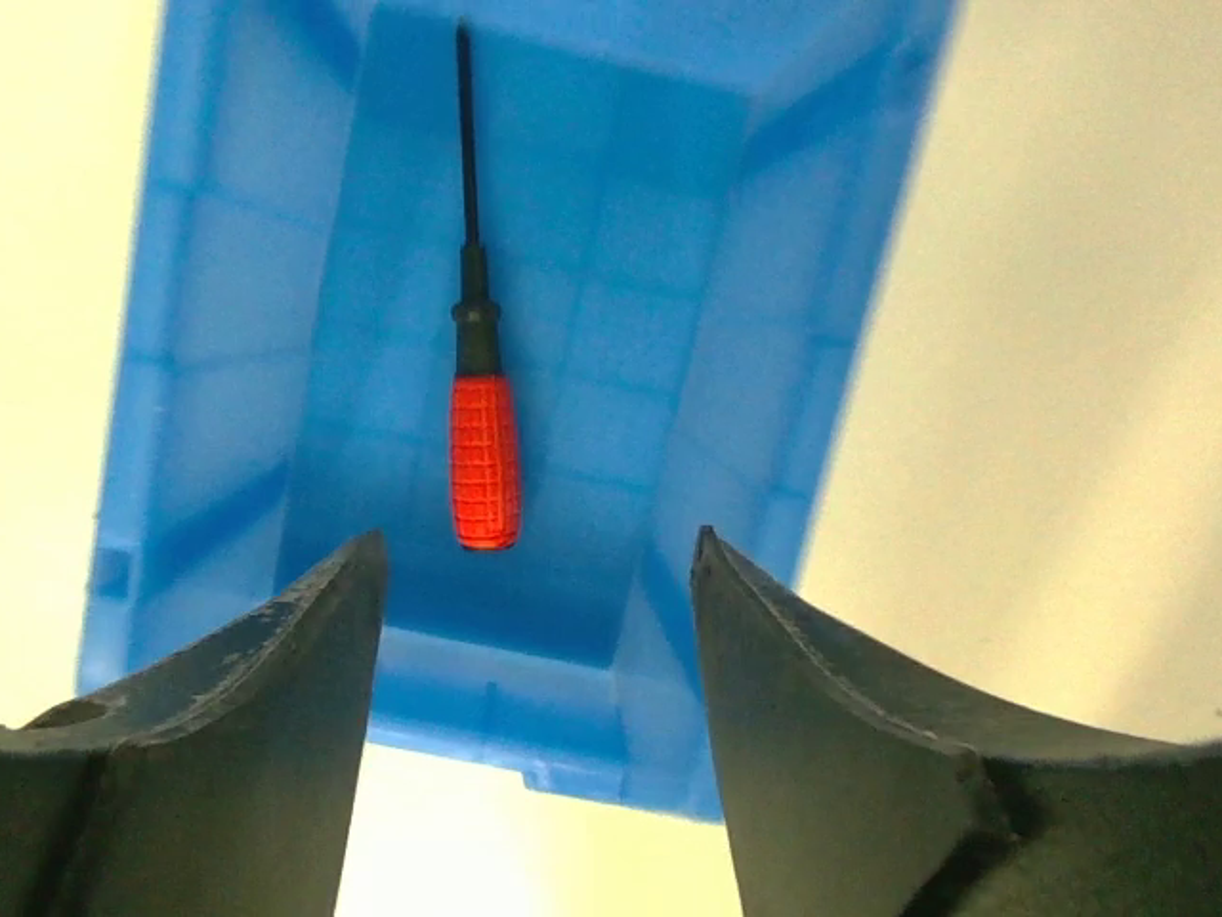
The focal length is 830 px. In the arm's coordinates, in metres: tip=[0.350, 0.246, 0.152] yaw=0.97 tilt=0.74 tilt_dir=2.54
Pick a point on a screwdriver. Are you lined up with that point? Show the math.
Screwdriver: pixel (487, 488)
Where the gripper would land if lowered vertically: (540, 448)
Offset right in the picture ≈ -0.016 m
Offset up in the picture ≈ -0.010 m
Picture right, in the arm's axes = (cos(yaw), sin(yaw)) = (cos(0.97), sin(0.97)) = (0.565, 0.825)
Picture up, in the arm's axes = (-sin(yaw), cos(yaw)) = (-0.825, 0.565)
Move = offset right * picture right + offset up * picture up = -0.016 * (0.565, 0.825) + (-0.010) * (-0.825, 0.565) = (-0.001, -0.019) m
Target = tip + move = (0.350, 0.246) + (-0.001, -0.019) = (0.349, 0.227) m
Distance to move = sqrt((-0.001)^2 + (-0.019)^2) = 0.019 m
Lined up (within 0.02 m)? 0.019 < 0.02, so yes
